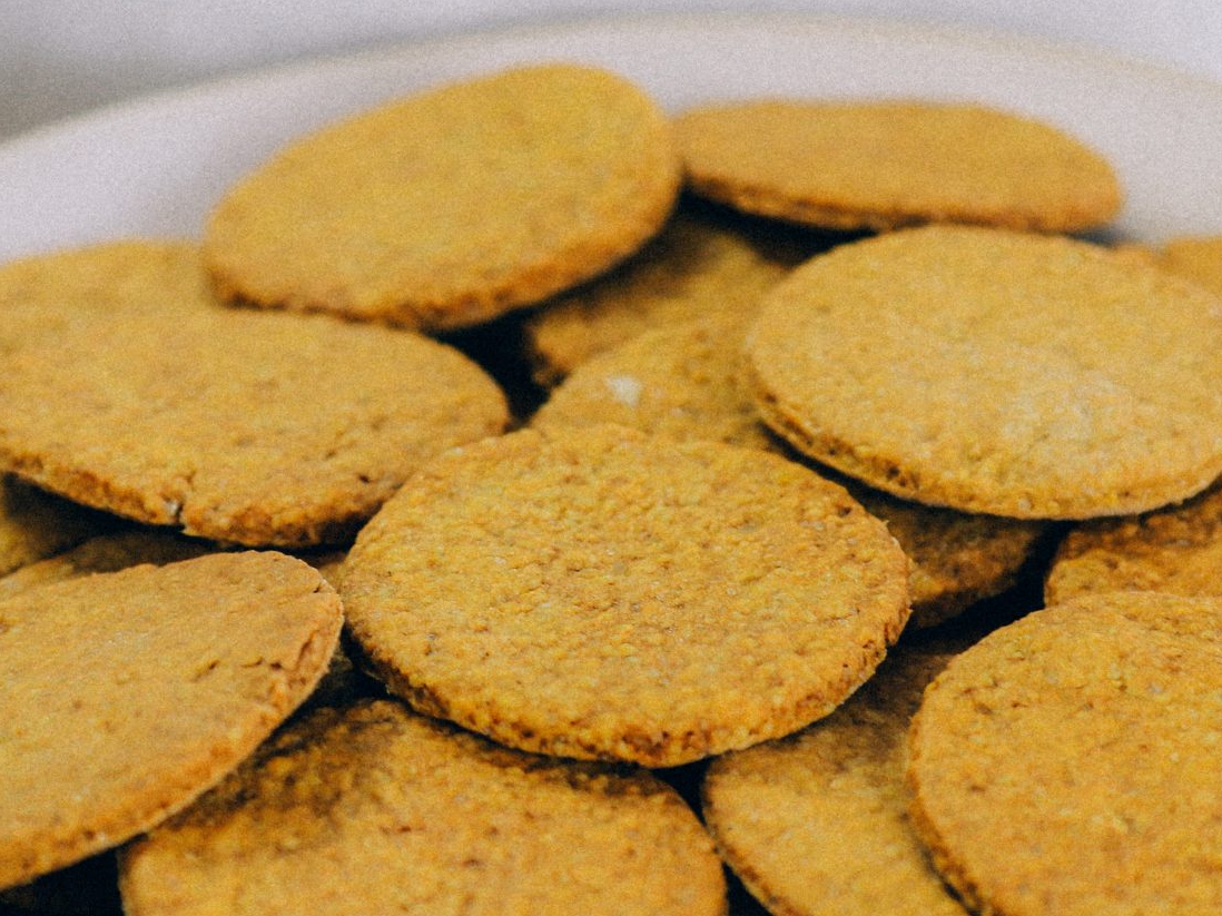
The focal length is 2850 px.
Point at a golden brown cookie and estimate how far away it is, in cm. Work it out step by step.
Position in the image: (421, 906)
Edges: (124, 906), (722, 906)
Size in pixels = 722 - 124 = 598 px
True size ≈ 6.7 cm
Depth = focal length × true size / size in pixels = 2850 × 6.7 / 598 = 31.9 cm
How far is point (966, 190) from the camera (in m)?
0.41
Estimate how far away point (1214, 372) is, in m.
0.37
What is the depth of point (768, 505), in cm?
36.2
